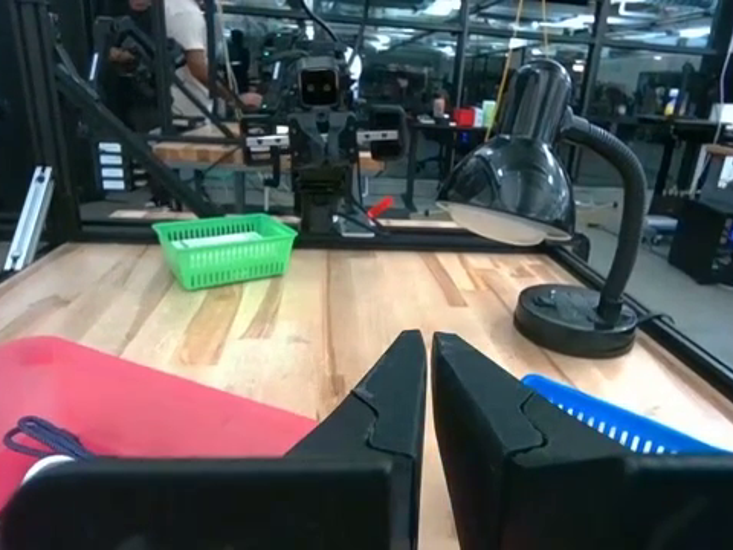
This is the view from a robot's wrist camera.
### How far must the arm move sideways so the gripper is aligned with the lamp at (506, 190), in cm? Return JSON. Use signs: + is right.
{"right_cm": 9}

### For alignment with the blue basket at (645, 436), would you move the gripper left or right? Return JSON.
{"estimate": "right"}

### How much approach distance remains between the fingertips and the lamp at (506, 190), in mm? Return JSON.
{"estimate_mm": 331}

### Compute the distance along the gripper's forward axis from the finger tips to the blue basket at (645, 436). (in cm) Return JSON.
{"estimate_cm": 15}

